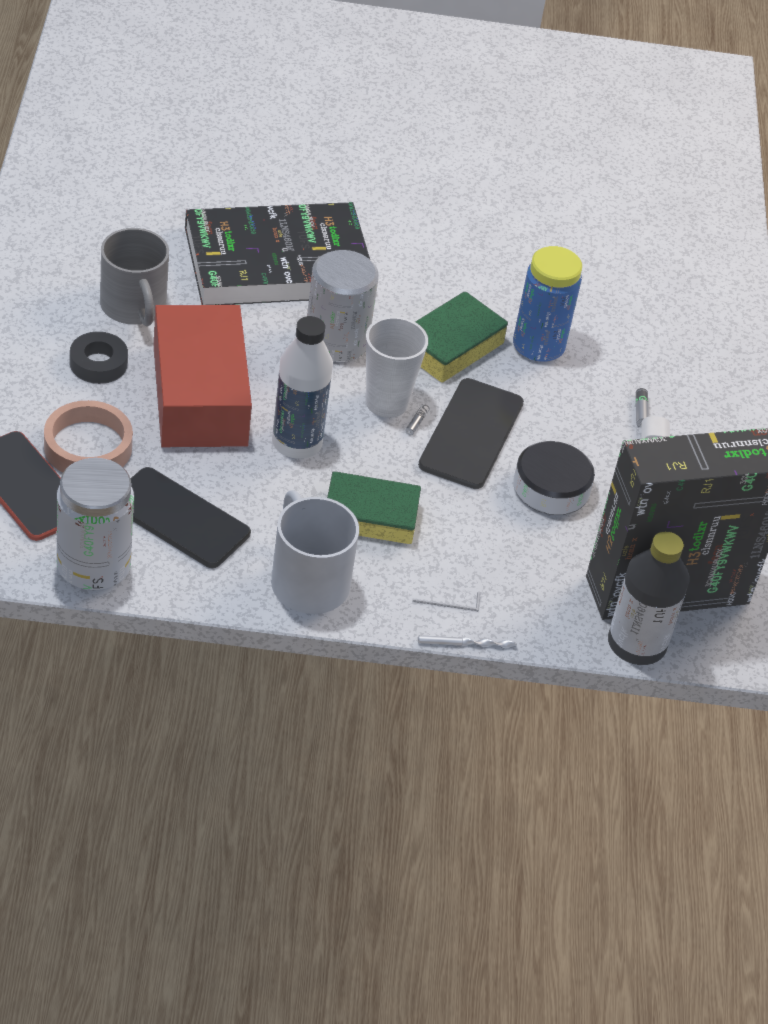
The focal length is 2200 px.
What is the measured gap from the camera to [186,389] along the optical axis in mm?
2345

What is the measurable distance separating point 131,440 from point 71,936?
2.682 ft

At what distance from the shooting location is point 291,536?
2255mm

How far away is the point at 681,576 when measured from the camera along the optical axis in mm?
2166

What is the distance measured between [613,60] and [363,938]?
121.7 centimetres

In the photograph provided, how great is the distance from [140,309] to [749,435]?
2.359 ft

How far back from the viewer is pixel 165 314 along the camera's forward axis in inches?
95.29

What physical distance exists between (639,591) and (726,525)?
0.117 metres

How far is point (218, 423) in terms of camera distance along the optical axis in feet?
7.722

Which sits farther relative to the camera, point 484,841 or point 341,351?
point 484,841

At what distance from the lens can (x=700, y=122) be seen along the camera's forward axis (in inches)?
113.34

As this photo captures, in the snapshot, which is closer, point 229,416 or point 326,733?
point 229,416

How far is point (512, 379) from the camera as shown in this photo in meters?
2.506

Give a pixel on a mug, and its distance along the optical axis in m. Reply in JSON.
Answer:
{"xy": [133, 275], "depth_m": 2.442}

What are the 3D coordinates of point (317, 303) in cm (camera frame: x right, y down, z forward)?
(-7.4, -23.2, 244.0)

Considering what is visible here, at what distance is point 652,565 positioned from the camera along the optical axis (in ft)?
7.076

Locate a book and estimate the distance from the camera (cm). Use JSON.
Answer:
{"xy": [266, 249], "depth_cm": 256.5}

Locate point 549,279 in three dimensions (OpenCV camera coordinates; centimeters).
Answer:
(18.4, -25.8, 243.7)
